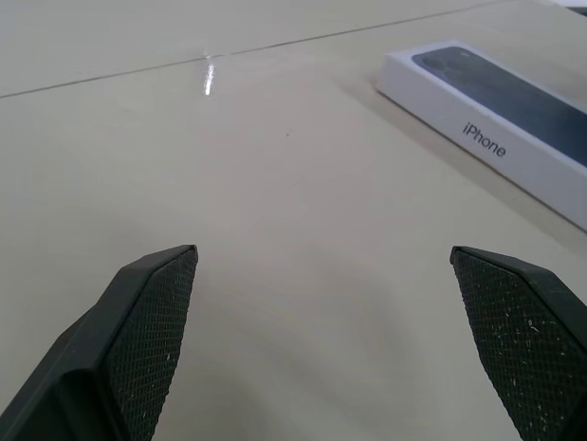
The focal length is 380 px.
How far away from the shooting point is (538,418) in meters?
0.067

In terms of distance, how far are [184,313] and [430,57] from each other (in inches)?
10.37

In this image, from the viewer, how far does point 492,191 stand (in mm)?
239

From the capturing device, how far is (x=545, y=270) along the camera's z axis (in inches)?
2.93

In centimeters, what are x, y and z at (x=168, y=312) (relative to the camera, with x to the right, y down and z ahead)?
(-2.7, 2.0, 8.1)

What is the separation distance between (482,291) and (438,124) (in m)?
0.198

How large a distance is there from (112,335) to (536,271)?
0.080 meters

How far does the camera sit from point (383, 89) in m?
0.281

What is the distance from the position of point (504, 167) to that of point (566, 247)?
5.9 centimetres

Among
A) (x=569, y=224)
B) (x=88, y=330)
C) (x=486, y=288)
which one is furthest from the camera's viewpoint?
(x=569, y=224)

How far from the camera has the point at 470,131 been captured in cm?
24.4

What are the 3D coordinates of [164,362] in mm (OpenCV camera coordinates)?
(-27, 30, 77)

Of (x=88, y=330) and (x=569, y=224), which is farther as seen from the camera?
(x=569, y=224)

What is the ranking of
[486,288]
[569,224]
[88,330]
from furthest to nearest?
1. [569,224]
2. [486,288]
3. [88,330]

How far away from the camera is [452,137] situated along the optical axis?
25.6 cm

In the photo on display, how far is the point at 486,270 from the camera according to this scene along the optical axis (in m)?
0.086

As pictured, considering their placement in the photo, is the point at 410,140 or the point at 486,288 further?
the point at 410,140

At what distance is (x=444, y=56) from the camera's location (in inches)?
11.03

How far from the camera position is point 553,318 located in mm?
64

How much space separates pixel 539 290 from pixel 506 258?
0.052ft

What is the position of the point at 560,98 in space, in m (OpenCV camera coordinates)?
(0.195, -0.089, 0.271)

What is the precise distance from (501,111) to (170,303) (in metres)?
0.240

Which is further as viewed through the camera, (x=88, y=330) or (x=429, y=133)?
(x=429, y=133)
